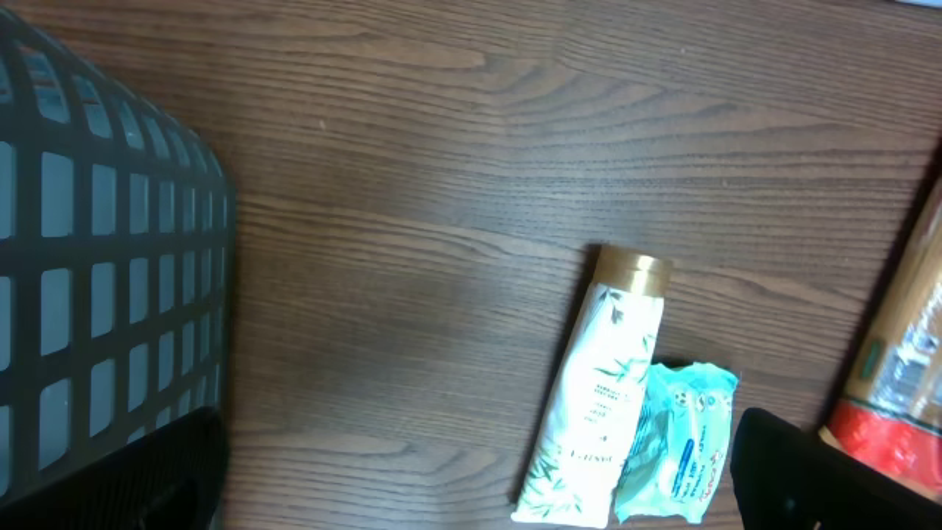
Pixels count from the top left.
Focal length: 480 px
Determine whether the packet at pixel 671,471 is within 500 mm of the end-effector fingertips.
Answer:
yes
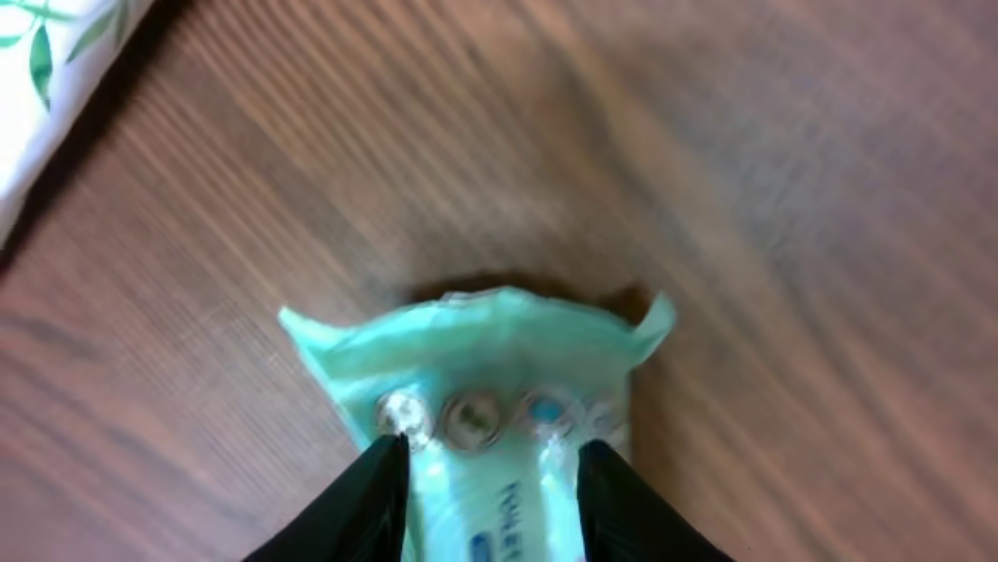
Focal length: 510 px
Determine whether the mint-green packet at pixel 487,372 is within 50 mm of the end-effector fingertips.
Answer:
yes
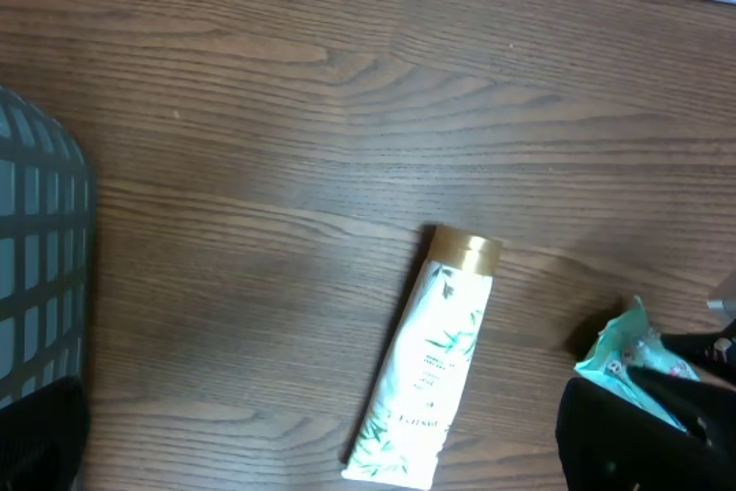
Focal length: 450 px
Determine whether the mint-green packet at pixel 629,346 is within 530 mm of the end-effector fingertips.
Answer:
yes
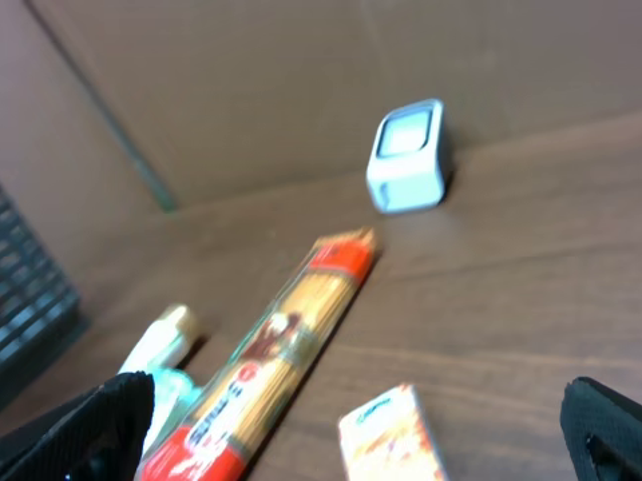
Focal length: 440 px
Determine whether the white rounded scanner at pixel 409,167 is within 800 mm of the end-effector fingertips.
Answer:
yes
